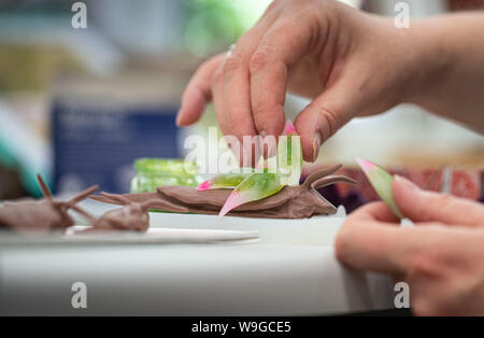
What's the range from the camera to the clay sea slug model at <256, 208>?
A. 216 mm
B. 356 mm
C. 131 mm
B
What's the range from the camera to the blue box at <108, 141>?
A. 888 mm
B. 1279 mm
A
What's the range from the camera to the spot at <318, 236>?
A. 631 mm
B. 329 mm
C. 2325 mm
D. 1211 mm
B
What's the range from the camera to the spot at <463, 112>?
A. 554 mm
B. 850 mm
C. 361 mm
A
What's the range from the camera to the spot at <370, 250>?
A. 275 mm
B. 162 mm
A
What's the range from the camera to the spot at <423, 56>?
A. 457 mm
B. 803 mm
A
